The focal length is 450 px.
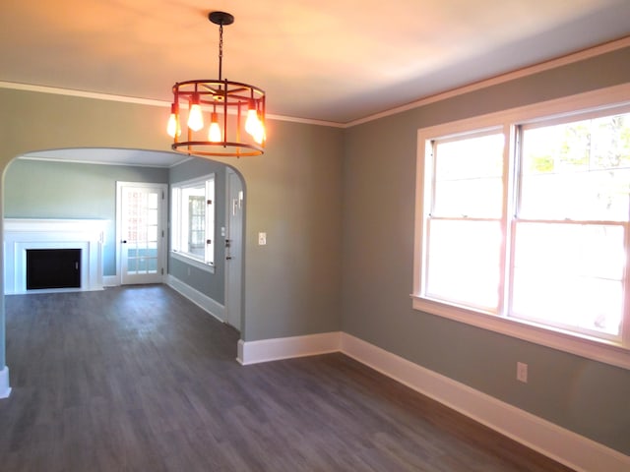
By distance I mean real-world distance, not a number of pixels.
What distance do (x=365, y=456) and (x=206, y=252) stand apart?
15.8 ft

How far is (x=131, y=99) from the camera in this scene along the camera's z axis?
3906 millimetres

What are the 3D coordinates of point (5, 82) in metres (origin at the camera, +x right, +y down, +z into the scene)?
(-2.39, -1.19, 3.51)

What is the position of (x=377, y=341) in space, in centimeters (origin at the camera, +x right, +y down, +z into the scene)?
(61, 104, 445)

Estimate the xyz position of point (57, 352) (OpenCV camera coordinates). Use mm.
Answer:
(-2716, 1231, 4789)

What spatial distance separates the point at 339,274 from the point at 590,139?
285 centimetres

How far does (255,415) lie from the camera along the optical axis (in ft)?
11.2

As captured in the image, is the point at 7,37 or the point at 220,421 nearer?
the point at 7,37

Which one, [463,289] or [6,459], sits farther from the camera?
[463,289]

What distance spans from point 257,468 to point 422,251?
213 centimetres

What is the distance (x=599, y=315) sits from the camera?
2693 millimetres

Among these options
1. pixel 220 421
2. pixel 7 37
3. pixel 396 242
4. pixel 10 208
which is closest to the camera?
pixel 7 37

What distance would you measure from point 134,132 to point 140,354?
2.32m

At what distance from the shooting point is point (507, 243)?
318 cm

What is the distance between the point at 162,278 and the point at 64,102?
20.1 feet

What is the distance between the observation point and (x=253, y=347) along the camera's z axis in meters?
4.57

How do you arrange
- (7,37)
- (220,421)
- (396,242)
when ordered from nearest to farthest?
(7,37), (220,421), (396,242)

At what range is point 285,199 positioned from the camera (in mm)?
4695

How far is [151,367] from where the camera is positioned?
4.41 m

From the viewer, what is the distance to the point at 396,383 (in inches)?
161

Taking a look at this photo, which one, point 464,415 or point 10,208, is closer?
point 464,415

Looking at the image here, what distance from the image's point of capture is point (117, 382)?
4.02 meters

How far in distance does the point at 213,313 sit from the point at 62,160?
4.51 metres
